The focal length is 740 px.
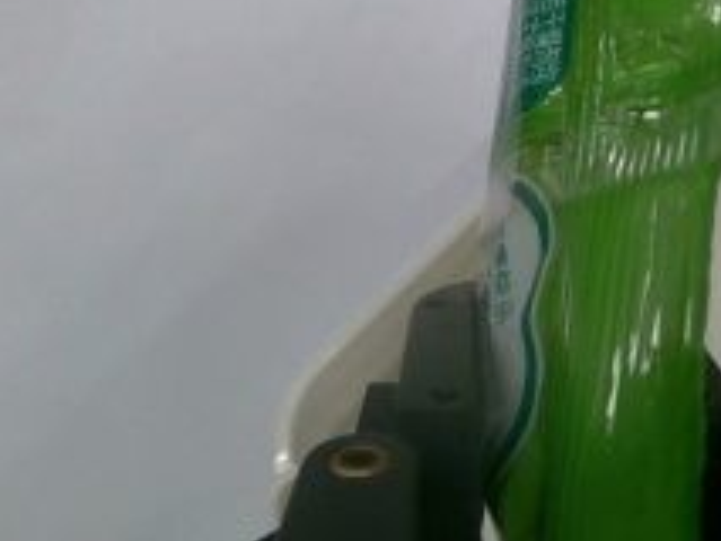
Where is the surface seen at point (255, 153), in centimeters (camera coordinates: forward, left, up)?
(25.8, 3.4, 3.9)

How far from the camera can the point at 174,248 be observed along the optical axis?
0.800ft

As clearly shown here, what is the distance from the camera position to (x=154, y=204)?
0.824ft

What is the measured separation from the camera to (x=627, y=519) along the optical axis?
0.065 metres

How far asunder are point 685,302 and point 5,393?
210mm

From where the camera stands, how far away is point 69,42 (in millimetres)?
285

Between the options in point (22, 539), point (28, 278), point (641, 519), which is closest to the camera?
point (641, 519)

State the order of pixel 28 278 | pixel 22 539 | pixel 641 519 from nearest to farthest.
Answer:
pixel 641 519 → pixel 22 539 → pixel 28 278

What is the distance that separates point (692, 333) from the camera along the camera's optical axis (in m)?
0.065

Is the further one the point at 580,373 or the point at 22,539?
the point at 22,539

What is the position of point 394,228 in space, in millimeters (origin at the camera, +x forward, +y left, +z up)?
(242, -12, 14)

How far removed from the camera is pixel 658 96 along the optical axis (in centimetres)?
6.6

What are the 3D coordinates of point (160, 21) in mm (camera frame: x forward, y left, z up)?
(287, 72, 92)

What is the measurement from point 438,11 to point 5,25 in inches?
6.22

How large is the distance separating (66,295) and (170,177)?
0.050 metres

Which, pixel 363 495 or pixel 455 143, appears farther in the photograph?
pixel 455 143

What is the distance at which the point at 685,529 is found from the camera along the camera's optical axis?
0.209ft

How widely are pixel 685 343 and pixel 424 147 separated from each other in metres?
0.197

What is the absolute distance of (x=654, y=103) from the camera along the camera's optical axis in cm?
6.5

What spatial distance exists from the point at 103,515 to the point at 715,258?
197 millimetres

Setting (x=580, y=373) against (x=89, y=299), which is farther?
(x=89, y=299)

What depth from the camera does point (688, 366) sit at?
0.064m

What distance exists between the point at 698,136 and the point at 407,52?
0.222 metres
